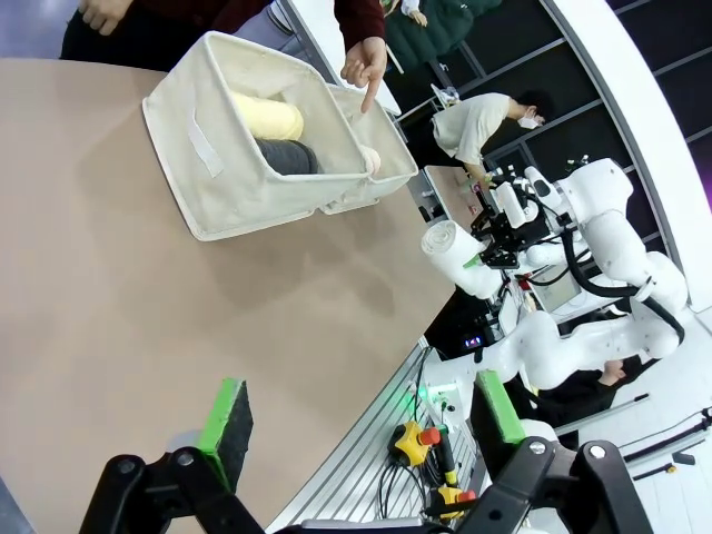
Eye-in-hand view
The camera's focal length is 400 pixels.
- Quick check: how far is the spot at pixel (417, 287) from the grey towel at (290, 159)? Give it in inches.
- Approximately 20.0 in.
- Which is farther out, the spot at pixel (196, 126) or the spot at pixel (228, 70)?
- The spot at pixel (228, 70).
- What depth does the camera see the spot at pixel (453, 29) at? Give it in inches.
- Approximately 92.2 in.
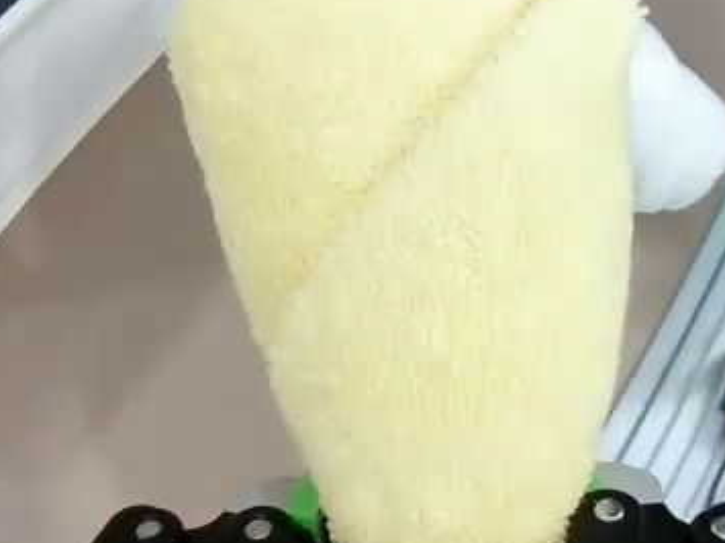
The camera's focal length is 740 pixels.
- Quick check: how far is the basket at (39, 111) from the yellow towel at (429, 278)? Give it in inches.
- Approximately 9.3 in.
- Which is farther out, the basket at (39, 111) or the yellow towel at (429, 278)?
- The basket.
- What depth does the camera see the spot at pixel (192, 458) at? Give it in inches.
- Approximately 13.3 in.
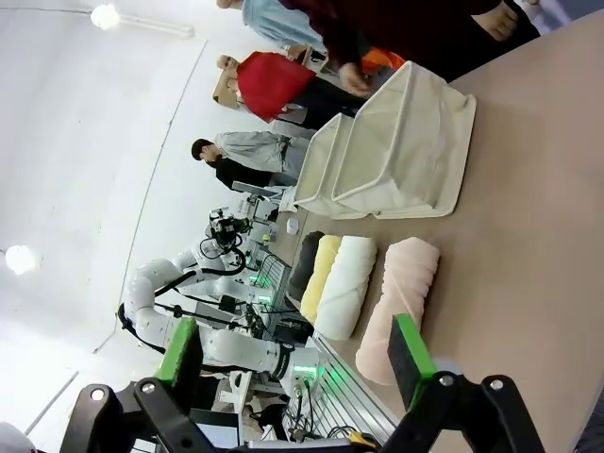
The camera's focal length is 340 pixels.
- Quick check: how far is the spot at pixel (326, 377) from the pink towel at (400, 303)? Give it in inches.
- Approximately 27.4 in.
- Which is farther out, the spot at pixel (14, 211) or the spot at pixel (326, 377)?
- The spot at pixel (14, 211).
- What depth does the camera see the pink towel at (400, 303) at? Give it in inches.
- Approximately 18.3 in.
